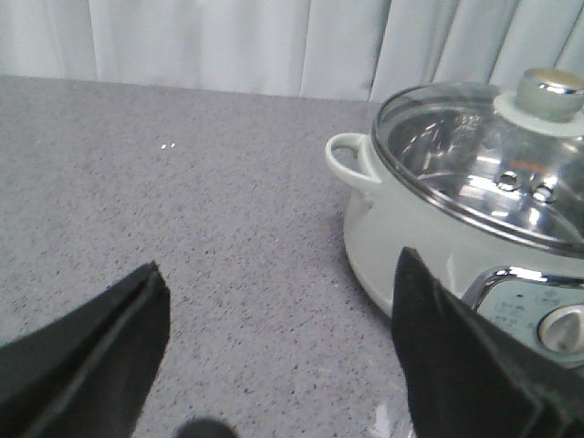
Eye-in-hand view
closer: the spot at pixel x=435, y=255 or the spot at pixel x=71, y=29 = The spot at pixel x=435, y=255.
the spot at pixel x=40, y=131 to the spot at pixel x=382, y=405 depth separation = 25.8 centimeters.
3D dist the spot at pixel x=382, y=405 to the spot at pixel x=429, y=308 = 25.2 centimeters.
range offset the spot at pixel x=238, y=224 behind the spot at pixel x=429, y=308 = 36.3 centimeters.
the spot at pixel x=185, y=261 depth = 41.3 centimeters.
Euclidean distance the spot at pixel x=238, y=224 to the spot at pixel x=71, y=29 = 42.0 centimeters.
